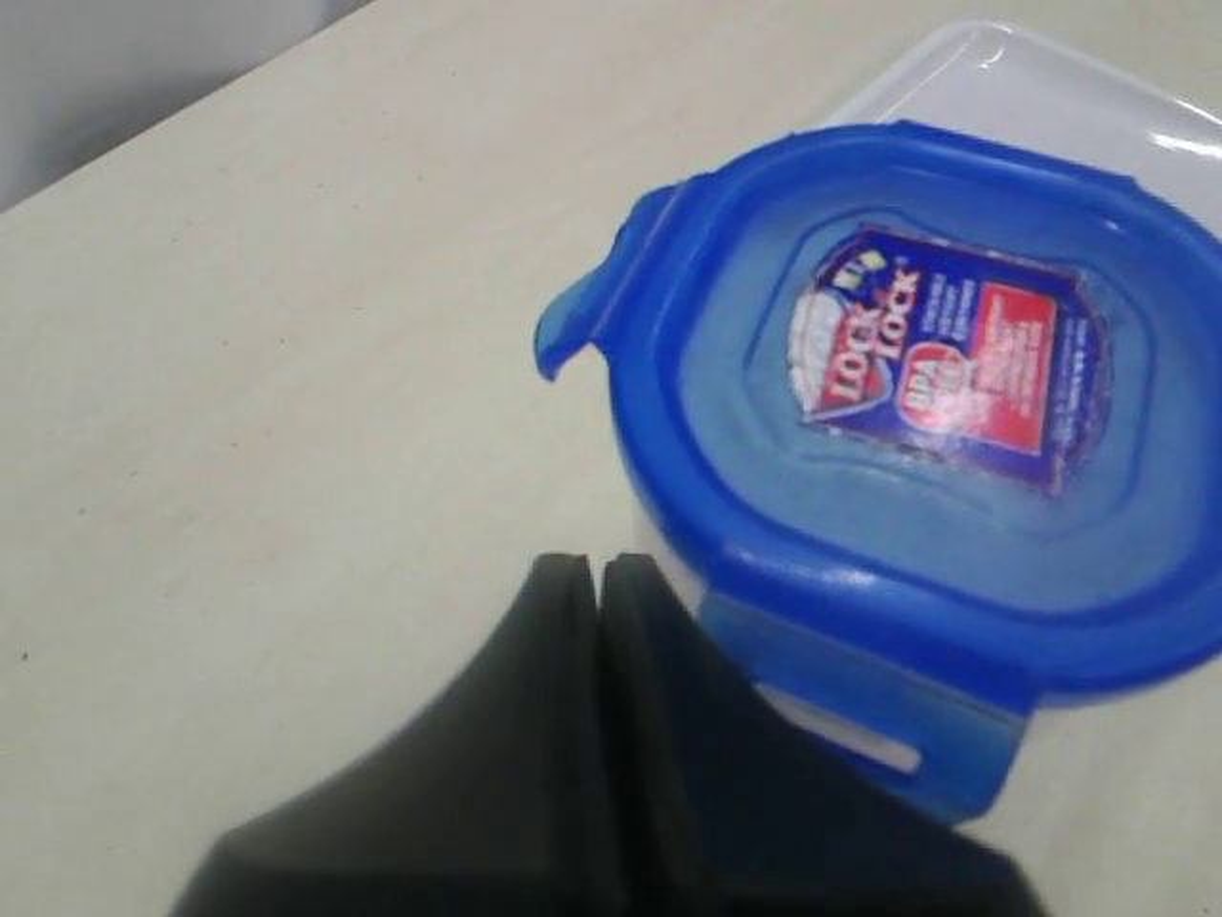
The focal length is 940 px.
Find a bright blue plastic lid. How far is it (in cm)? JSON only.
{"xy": [913, 358], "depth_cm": 11.7}
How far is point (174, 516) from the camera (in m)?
0.307
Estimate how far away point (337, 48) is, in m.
0.450
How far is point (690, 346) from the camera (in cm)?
12.0
